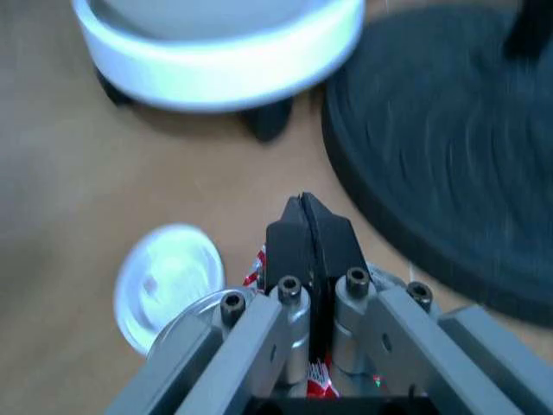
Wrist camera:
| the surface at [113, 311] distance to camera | 0.293 metres |
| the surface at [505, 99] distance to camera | 0.351 metres |
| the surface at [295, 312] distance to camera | 0.087 metres |
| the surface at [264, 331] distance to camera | 0.071 metres |
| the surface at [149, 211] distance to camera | 0.362 metres |
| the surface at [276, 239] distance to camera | 0.109 metres |
